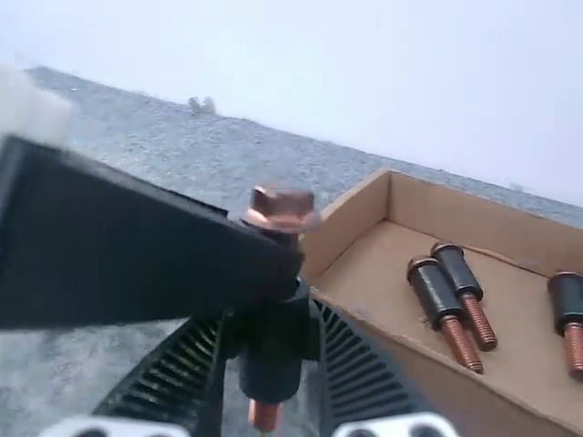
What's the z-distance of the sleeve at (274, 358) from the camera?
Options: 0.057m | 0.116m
0.116m
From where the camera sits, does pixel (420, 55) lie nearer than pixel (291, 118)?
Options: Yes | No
Yes
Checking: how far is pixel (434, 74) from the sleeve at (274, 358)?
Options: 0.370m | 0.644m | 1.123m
0.370m
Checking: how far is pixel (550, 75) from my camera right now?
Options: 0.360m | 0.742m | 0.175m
0.360m
